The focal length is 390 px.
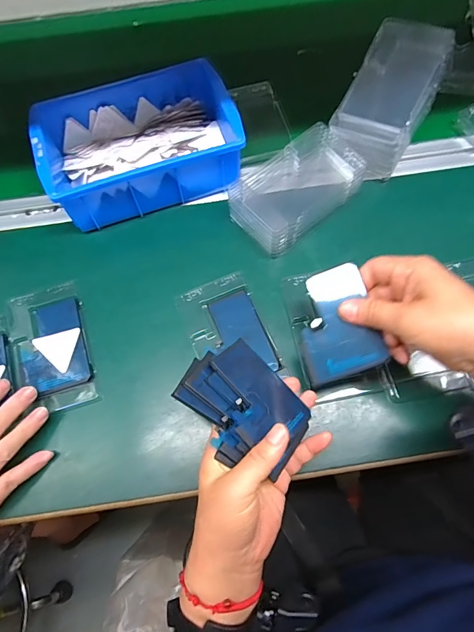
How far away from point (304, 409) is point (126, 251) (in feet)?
0.80

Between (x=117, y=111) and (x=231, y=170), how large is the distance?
5.86 inches

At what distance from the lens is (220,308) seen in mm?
385

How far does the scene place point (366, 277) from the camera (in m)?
0.32

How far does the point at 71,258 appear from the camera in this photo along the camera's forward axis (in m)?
0.41

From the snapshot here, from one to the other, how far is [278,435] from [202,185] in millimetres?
276

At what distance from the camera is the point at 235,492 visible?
0.25 metres

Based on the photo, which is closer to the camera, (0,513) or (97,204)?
(0,513)

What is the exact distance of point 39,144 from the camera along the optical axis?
390 millimetres

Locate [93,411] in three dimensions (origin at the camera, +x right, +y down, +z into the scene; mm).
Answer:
(-134, 89, 356)

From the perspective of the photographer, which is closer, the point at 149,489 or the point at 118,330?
the point at 149,489

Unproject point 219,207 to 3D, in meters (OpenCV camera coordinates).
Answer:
(-0.019, -0.118, 0.433)

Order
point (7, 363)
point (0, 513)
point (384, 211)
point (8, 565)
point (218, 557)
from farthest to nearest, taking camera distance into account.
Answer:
1. point (8, 565)
2. point (384, 211)
3. point (7, 363)
4. point (0, 513)
5. point (218, 557)

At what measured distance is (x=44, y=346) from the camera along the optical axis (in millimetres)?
369

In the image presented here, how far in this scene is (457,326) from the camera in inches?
10.34

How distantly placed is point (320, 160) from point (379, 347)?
0.23m

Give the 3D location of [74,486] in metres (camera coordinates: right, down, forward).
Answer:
(-0.142, 0.150, 0.331)

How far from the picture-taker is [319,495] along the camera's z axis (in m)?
0.50

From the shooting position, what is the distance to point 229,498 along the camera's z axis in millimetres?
254

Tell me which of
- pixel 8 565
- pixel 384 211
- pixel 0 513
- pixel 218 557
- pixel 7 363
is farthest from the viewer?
pixel 8 565

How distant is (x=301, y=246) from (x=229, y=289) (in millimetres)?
89

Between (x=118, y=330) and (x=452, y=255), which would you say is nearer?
(x=118, y=330)

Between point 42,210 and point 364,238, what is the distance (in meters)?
0.36
